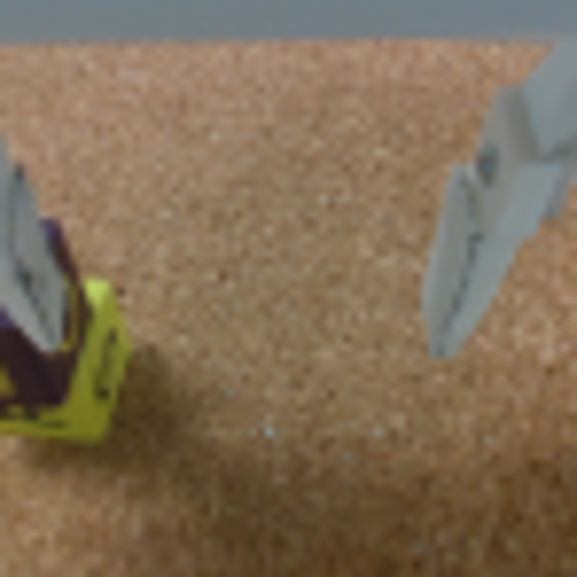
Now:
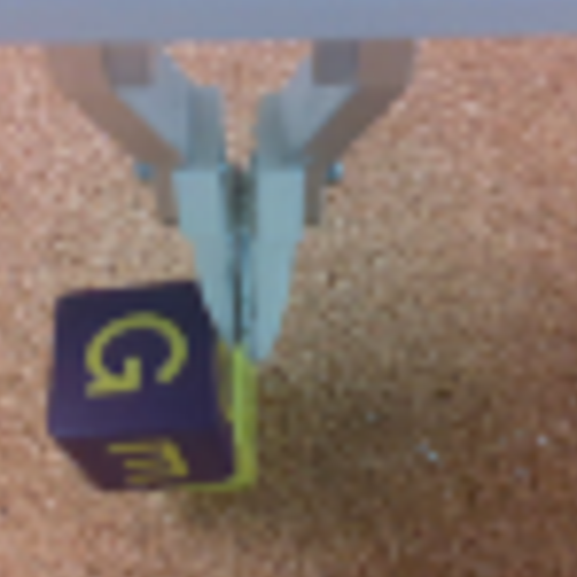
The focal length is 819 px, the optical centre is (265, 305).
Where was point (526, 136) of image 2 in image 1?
[424, 179]
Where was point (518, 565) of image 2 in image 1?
[326, 535]
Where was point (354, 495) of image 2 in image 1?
[192, 459]
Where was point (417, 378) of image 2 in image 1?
[275, 366]
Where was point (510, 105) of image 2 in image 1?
[417, 152]
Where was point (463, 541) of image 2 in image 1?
[280, 509]
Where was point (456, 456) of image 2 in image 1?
[293, 435]
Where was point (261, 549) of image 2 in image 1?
[93, 496]
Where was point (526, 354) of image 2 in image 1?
[379, 357]
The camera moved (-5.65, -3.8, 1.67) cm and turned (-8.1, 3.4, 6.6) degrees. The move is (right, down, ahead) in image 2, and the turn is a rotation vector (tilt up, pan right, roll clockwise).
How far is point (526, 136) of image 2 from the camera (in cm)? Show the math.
Match in image 1: (424, 179)
Lens distortion: small
Without the rotation = (424, 179) rotated by (8.1, -3.4, -6.6) degrees = (356, 44)
Disparity in x = 356 - 526 = -170 px
Pixels from centre = 356 - 265 = 91 px
Depth = (focal length * move right - pixels from centre * move ahead) / disparity = (819 * (-5.65) - 91 * 1.67) / (-170) = (-4627.35 - 151.97) / (-170) = -4779.32 / (-170) = 28.1 cm
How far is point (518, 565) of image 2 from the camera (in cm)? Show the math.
Match in image 1: (326, 535)
Lens distortion: small
Without the rotation = (326, 535) rotated by (8.1, -3.4, -6.6) degrees = (295, 408)
Disparity in x = 295 - 518 = -223 px
Pixels from centre = 295 - 265 = 30 px
Depth = (focal length * move right - pixels from centre * move ahead) / disparity = (819 * (-5.65) - 30 * 1.67) / (-223) = (-4627.35 - 50.1) / (-223) = -4677.45 / (-223) = 21.0 cm
